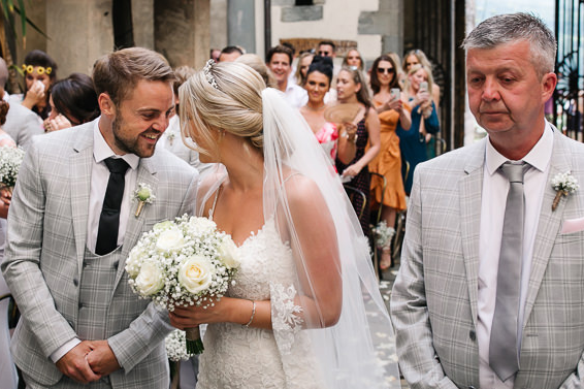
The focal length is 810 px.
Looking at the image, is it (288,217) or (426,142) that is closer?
(288,217)

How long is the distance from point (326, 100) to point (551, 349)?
6452 millimetres

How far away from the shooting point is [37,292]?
2899 mm

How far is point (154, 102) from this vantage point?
285 cm

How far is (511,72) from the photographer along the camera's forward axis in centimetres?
237

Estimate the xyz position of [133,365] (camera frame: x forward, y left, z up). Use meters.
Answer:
(2.90, 0.57, -0.61)

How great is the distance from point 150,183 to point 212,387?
0.78 meters

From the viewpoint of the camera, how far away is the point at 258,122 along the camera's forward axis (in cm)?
271

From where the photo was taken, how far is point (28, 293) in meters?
2.90

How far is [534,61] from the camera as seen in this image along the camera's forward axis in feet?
7.82

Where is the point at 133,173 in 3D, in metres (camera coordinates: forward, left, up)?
(3.03, 0.60, 0.08)

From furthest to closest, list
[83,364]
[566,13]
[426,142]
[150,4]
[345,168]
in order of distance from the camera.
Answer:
[566,13], [150,4], [426,142], [345,168], [83,364]

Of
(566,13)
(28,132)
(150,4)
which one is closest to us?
(28,132)

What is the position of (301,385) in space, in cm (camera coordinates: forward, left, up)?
(271, -3, -63)

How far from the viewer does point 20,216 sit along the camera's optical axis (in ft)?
9.79

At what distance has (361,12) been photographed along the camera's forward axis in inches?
603

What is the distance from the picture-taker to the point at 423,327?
2586 mm

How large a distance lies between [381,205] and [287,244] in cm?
615

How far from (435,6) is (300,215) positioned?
1581cm

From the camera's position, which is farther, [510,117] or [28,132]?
[28,132]

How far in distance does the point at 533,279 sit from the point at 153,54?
1.50 meters

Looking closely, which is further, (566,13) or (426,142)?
(566,13)

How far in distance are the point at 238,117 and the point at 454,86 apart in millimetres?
18588
